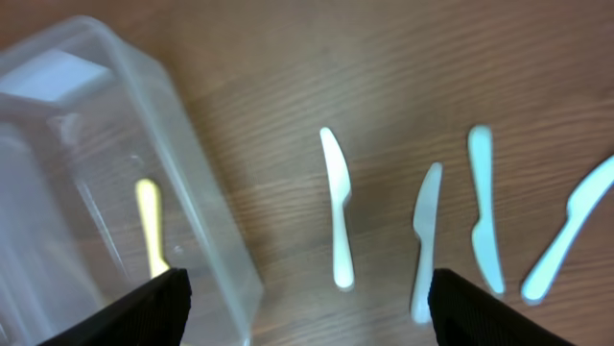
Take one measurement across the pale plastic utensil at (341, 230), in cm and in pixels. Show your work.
Real size ≈ 17.4 cm
Opposite edges: (333, 135), (347, 291)
Size in pixels = sqrt((347 - 333)^2 + (291 - 135)^2) = 157 px
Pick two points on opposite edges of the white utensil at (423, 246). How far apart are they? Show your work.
Real size ≈ 17.2 cm
Opposite edges: (417, 323), (430, 168)
Size in pixels = sqrt((430 - 417)^2 + (323 - 168)^2) = 156 px
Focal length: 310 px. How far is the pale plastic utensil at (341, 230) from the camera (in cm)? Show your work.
Distance = focal length * real size / size in pixels = 310 * 17.4 / 157 = 34.4 cm
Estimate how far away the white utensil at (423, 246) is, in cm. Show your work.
Distance = focal length * real size / size in pixels = 310 * 17.2 / 156 = 34.2 cm
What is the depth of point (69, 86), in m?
0.34
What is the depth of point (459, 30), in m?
0.30
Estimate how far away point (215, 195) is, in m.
0.35
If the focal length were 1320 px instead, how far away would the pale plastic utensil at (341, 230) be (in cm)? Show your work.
Distance = focal length * real size / size in pixels = 1320 * 17.4 / 157 = 146.3 cm
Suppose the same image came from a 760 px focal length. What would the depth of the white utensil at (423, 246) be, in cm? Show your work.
Distance = focal length * real size / size in pixels = 760 * 17.2 / 156 = 83.8 cm
